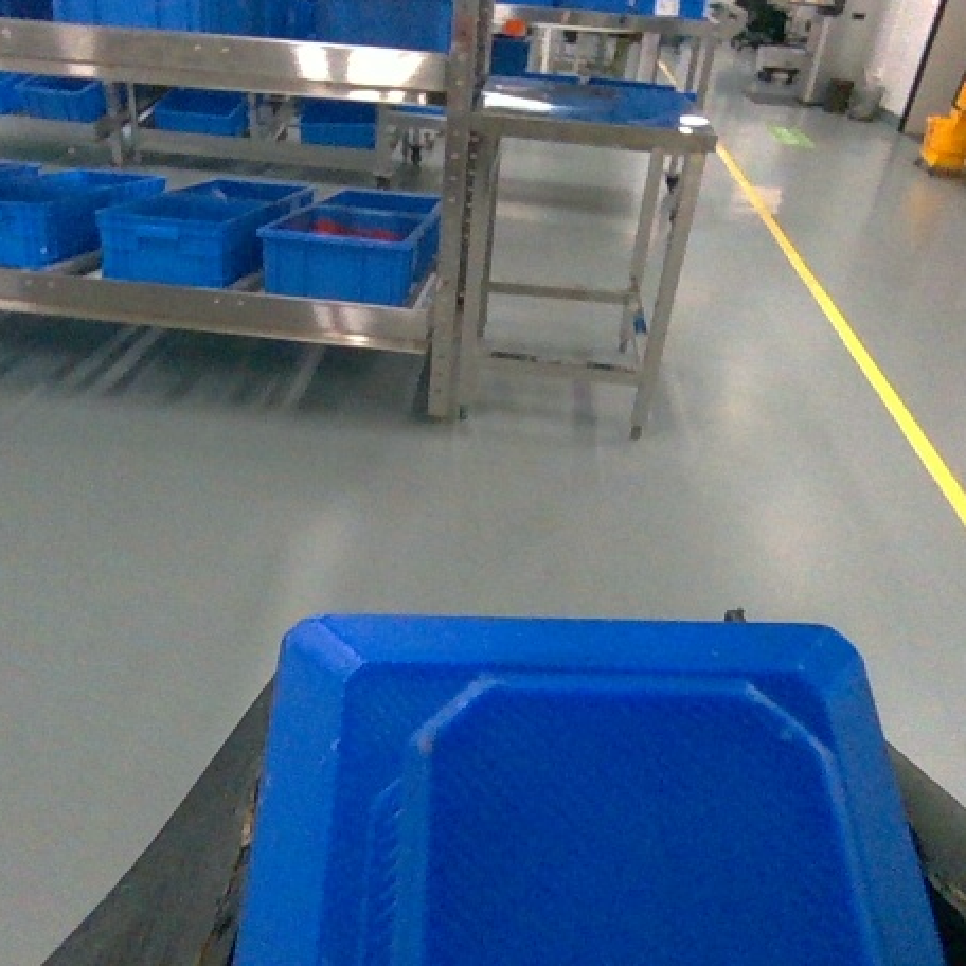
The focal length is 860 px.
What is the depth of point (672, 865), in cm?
6.2
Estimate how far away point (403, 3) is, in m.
2.058
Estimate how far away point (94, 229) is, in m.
2.270
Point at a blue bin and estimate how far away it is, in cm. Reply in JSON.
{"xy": [414, 734], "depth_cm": 6.2}
